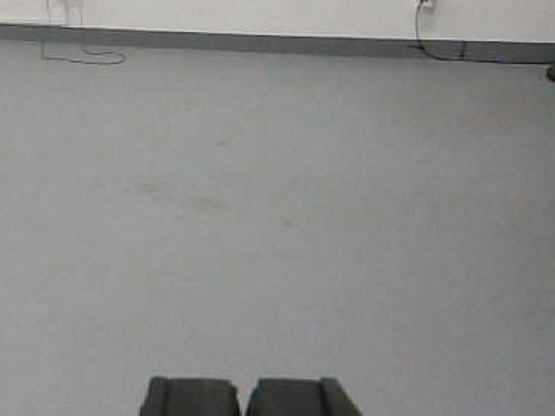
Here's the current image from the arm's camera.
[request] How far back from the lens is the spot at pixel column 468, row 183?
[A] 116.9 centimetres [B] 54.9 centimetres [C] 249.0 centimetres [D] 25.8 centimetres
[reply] C
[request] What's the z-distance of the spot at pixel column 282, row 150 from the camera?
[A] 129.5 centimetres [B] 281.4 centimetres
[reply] B
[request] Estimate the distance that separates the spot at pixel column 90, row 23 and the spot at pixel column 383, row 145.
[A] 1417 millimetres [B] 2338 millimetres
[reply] B
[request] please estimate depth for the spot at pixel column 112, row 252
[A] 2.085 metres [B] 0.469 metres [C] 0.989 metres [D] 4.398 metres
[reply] A
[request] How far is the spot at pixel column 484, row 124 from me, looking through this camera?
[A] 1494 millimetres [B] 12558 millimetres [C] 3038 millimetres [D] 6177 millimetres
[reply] C
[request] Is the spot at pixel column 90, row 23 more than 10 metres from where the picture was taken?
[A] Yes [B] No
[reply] B
